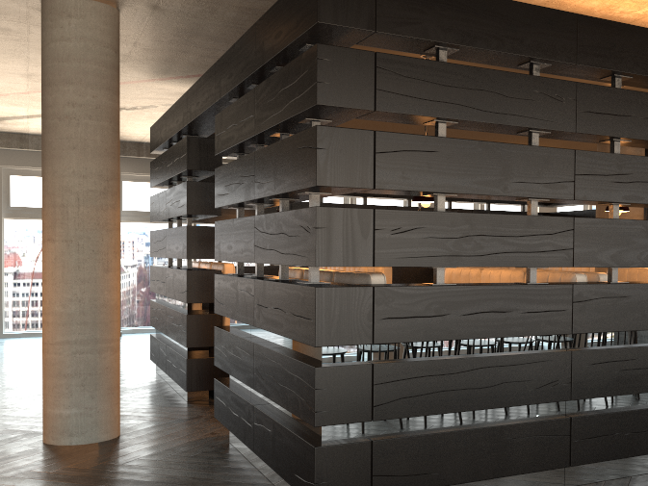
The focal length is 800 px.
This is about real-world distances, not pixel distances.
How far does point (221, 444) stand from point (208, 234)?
2.16 meters

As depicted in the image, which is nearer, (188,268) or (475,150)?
(475,150)

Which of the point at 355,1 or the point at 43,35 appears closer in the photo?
the point at 355,1

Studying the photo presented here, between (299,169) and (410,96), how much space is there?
2.20 feet

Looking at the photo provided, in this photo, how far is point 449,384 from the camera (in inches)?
164

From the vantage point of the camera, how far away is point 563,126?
14.4 ft

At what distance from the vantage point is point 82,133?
6144 mm

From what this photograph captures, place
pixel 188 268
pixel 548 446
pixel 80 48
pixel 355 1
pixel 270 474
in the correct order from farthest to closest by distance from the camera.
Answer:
pixel 188 268
pixel 80 48
pixel 270 474
pixel 548 446
pixel 355 1

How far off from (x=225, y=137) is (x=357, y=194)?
14.4ft

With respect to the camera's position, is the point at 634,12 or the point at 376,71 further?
the point at 634,12

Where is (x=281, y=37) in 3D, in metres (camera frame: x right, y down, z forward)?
(-0.21, -1.11, 4.55)

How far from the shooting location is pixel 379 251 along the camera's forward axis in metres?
4.04

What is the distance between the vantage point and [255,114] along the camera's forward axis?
16.7 ft

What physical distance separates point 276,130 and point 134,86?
479cm

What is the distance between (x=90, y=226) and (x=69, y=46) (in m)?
1.24

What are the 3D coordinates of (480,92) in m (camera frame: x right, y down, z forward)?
(0.83, -0.80, 4.22)

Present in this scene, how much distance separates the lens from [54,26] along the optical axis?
6171mm

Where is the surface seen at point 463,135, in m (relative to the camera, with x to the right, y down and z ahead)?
(1.55, -1.21, 8.89)

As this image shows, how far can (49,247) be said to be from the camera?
6.18 meters

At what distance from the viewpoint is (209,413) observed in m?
7.11

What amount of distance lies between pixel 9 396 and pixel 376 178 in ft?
18.2

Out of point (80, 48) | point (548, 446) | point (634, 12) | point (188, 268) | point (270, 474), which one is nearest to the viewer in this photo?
point (548, 446)

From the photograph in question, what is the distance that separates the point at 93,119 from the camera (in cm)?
618
